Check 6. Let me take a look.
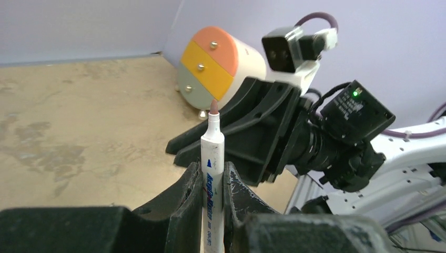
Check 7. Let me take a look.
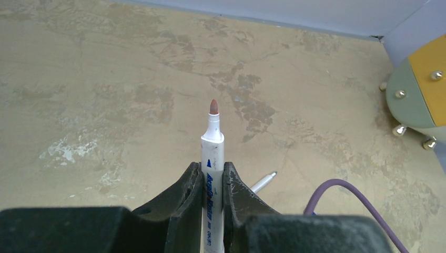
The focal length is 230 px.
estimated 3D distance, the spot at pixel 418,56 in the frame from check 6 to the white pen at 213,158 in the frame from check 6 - 0.696 m.
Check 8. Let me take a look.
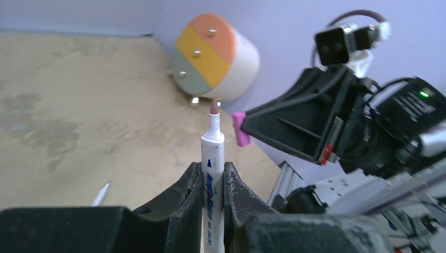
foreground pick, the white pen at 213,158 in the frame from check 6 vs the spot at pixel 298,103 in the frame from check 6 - The white pen at 213,158 in the frame from check 6.
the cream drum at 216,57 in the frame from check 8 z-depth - 0.642 m.
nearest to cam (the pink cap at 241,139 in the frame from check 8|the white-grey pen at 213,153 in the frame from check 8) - The white-grey pen.
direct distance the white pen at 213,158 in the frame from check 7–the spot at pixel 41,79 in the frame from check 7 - 0.426 m.
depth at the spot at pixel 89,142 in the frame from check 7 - 0.373 m.
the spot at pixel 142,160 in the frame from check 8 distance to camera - 0.485 m.
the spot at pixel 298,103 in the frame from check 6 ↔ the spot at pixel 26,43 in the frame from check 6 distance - 0.654 m.
